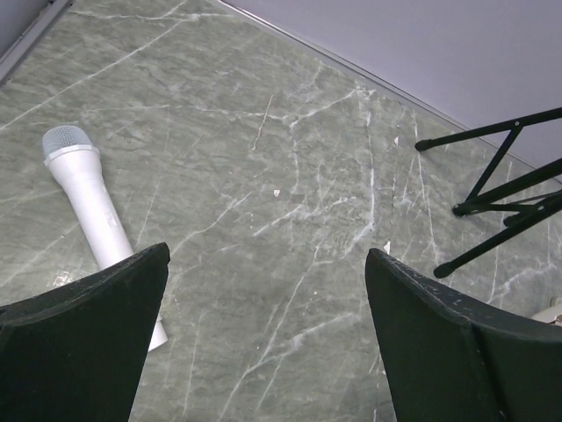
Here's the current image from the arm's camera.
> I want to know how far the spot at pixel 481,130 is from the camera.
about 487 mm
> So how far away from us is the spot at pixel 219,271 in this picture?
about 384 mm
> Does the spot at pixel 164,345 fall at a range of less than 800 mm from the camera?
yes
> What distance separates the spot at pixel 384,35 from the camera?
about 558 mm
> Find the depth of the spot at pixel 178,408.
about 322 mm
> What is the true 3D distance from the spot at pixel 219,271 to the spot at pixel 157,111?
about 213 mm
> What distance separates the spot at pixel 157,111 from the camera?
about 426 mm
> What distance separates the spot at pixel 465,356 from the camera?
about 69 mm
